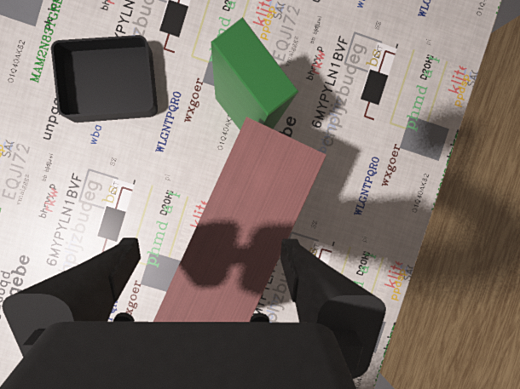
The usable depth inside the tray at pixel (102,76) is 1.2 centimetres.
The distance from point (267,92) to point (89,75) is 15.3 centimetres.
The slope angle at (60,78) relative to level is 89°.
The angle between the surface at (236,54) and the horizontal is 0°.
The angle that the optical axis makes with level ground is 82°.
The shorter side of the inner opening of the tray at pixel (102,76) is 5.2 centimetres.
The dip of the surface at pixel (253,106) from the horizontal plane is 90°.
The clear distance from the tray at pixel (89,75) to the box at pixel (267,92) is 4.6 centimetres.
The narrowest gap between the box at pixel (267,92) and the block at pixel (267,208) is 0.5 centimetres.
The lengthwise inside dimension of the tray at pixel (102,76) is 6.6 centimetres.
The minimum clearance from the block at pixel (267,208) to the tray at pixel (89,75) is 6.9 centimetres.
